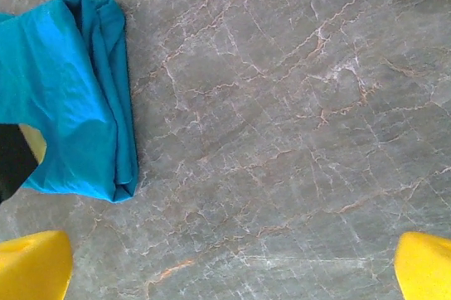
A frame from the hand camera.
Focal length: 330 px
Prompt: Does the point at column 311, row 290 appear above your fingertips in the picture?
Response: no

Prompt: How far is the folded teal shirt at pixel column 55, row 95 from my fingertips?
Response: 28.2 cm

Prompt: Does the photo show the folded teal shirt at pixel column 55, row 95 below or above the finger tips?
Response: above

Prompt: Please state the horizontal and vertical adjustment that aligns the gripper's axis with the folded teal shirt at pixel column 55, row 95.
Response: 17.0 cm left, 3.7 cm down

